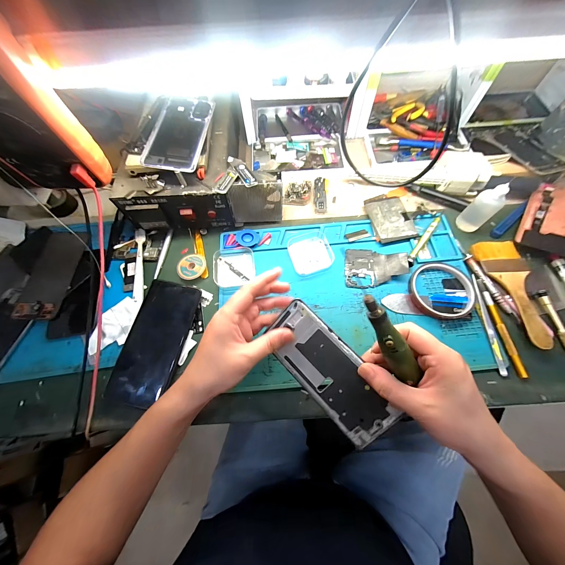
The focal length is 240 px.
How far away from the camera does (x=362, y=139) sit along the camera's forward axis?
49.1 cm

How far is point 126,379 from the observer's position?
0.31 m

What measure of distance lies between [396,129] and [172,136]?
40.9 centimetres

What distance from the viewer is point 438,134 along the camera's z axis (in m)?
0.46

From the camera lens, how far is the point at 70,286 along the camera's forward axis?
1.194 feet

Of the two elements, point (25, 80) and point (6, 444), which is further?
point (6, 444)

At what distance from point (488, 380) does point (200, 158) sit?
0.48 metres

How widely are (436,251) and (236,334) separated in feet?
1.09

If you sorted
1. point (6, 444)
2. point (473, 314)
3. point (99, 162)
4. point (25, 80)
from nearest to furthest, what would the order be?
point (25, 80) < point (99, 162) < point (473, 314) < point (6, 444)

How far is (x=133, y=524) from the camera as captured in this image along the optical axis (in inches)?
10.06

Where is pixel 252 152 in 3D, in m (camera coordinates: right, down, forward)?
(-0.060, -0.259, 0.480)

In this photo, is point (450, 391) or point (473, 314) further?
point (473, 314)

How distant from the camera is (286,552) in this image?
31.4cm

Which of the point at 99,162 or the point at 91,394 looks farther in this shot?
the point at 91,394

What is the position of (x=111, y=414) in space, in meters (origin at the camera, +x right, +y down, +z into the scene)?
(-0.210, 0.162, 0.295)

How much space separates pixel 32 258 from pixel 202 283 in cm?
27.2

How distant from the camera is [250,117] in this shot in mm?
443

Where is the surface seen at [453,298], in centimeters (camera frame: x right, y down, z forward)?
(24.7, 2.4, 34.7)

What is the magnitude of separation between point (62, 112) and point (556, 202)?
664 mm

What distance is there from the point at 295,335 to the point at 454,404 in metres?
0.15

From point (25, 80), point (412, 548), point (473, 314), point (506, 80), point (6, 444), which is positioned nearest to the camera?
point (25, 80)

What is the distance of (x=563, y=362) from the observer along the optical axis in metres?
0.31

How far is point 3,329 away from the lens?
336 mm
